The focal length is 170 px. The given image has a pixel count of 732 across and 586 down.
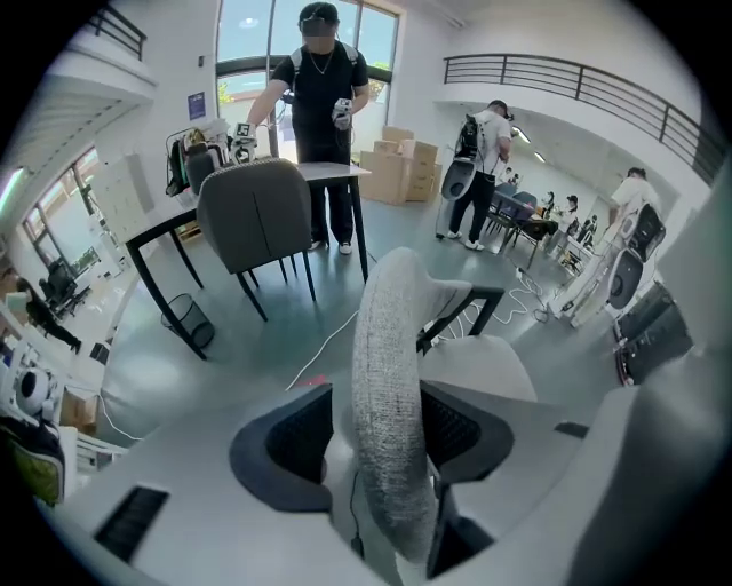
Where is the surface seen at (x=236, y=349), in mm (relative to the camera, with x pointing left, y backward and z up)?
(736, -801, -302)

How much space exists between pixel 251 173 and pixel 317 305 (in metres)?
0.807

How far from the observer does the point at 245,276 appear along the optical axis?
47.01 inches

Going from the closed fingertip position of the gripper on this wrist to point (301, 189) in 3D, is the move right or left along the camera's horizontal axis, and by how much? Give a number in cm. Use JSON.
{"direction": "left", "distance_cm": 24.5}

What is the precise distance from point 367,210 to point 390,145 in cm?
110.3

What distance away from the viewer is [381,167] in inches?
91.92

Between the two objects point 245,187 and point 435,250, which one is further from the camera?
point 435,250

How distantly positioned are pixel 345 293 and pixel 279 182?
0.796 m

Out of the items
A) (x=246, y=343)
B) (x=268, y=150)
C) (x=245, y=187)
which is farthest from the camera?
(x=268, y=150)

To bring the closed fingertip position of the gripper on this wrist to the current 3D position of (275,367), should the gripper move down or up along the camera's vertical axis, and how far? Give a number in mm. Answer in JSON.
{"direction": "down", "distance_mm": 312}

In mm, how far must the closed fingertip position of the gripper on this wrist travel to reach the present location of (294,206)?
648

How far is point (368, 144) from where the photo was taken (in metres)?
3.304

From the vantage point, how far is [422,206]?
108.91 inches

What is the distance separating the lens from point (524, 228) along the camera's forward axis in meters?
1.591

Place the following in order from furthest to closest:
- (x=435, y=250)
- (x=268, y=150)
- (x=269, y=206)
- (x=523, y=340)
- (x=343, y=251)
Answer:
(x=268, y=150), (x=435, y=250), (x=343, y=251), (x=523, y=340), (x=269, y=206)

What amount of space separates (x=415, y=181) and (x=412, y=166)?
0.978 ft

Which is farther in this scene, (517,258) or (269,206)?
(517,258)

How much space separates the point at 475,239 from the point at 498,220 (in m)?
0.618

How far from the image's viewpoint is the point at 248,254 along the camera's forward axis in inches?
22.95

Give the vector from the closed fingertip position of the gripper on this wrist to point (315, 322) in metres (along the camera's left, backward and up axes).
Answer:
(0.322, -0.874, -0.104)

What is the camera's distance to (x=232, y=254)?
0.534m

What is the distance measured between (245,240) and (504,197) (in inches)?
99.14

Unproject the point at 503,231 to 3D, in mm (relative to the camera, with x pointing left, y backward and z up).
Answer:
(-2365, -2476, 1117)

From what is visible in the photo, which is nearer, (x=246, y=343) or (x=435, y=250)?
(x=246, y=343)

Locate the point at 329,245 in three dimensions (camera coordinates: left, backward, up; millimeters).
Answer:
(367, -1583, 475)

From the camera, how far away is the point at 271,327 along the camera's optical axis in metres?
0.924

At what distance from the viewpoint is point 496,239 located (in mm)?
2198
